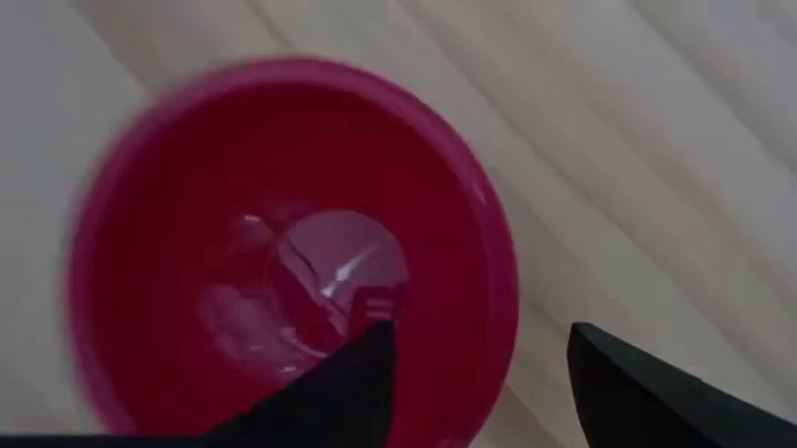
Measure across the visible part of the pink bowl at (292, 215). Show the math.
Physical span ≈ 11.4 cm
Edges: (83, 206), (514, 331)
Span in pixels = sqrt((514 - 83)^2 + (331 - 206)^2) = 449 px
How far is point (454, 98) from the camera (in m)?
0.159
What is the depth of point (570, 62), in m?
0.155
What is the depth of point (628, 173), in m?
0.153
